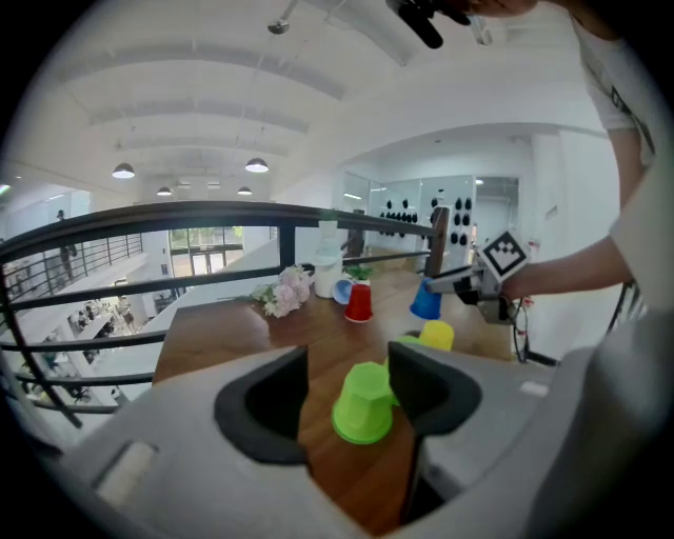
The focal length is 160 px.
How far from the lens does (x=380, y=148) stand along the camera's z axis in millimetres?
2017

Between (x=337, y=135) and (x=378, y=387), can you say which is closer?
(x=378, y=387)

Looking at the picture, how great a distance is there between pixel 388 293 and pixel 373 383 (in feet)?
1.450

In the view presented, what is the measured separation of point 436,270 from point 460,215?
219.7cm

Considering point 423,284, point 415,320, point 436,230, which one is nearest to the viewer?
point 423,284

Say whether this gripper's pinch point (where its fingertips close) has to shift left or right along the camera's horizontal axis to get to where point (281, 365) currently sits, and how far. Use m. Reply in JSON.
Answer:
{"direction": "left", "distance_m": 0.037}

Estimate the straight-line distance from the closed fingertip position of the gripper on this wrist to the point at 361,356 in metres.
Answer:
0.184

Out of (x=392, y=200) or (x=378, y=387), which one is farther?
(x=392, y=200)

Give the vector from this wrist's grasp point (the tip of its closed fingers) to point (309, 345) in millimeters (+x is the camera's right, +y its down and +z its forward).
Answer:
(-74, 93, 166)

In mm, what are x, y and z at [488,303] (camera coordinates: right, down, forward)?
(249, 63, 217)

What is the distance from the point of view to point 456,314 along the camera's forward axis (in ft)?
1.350

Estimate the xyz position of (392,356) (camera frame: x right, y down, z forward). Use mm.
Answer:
(28, 52, 84)

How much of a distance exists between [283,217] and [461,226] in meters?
3.615

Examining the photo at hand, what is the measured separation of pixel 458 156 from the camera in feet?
8.130

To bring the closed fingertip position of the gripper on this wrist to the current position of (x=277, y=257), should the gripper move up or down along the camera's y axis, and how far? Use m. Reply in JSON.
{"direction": "up", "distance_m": 0.092}

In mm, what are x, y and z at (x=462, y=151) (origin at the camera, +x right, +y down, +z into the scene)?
(2422, -2390, 2366)

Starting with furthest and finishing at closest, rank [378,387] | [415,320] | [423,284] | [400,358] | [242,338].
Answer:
[415,320]
[423,284]
[242,338]
[378,387]
[400,358]

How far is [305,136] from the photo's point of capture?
11.325ft

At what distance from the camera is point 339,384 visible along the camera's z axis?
0.200 m

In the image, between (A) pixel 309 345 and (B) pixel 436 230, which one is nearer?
(A) pixel 309 345

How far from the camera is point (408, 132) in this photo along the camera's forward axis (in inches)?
62.19

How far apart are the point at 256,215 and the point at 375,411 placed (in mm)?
549

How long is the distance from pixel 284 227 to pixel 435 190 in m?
3.830

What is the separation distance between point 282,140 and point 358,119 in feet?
7.988

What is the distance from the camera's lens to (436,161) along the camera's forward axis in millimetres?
2861

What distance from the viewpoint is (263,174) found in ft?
15.430

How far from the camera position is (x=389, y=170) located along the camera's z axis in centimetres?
379.0
